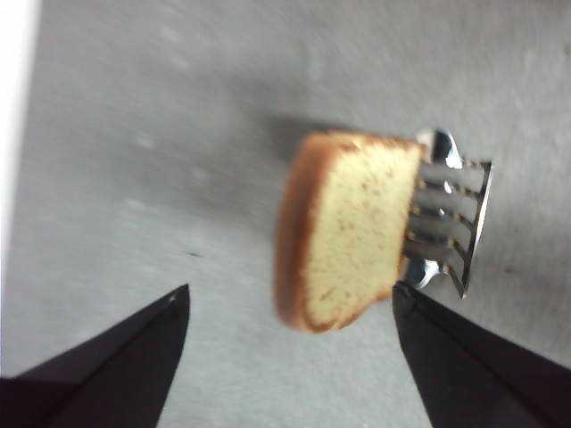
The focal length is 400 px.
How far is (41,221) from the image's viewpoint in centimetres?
49.3

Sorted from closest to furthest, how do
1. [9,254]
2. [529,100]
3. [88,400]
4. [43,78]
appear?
[88,400]
[529,100]
[43,78]
[9,254]

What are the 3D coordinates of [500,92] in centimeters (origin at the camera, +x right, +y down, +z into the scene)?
(13.9, -8.2, 27.3)

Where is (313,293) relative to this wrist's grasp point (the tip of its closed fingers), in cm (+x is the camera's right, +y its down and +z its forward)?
(0.9, 0.9, 7.5)

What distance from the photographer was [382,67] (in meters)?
0.304

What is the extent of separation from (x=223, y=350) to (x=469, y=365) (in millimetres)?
337

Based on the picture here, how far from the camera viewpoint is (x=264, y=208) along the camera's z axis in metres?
0.359

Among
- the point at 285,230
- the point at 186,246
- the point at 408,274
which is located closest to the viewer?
the point at 285,230

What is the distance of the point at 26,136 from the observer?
0.490 m

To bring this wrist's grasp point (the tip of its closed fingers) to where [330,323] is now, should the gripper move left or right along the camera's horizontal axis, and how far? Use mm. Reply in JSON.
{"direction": "right", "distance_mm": 19}

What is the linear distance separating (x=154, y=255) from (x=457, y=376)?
1.220 feet

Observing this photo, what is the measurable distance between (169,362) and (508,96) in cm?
26.6

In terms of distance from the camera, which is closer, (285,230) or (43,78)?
(285,230)

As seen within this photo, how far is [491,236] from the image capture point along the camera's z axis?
0.928 ft

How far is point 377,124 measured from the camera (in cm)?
30.9

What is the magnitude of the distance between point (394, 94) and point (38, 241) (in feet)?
1.478

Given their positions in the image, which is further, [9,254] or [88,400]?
[9,254]

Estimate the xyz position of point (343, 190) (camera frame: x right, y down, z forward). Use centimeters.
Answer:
(2.5, -1.2, 19.7)

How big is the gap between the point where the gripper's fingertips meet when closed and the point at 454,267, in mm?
207

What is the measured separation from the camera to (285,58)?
0.338 metres

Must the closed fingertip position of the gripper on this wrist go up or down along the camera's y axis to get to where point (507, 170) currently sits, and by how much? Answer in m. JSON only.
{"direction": "up", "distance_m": 0.059}

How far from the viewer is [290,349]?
1.184ft

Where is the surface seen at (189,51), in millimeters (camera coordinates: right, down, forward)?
(-95, -152, 378)

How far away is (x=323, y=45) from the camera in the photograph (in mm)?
323

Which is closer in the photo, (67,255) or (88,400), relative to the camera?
(88,400)

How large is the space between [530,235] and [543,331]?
0.065 meters

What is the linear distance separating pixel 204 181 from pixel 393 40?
203 mm
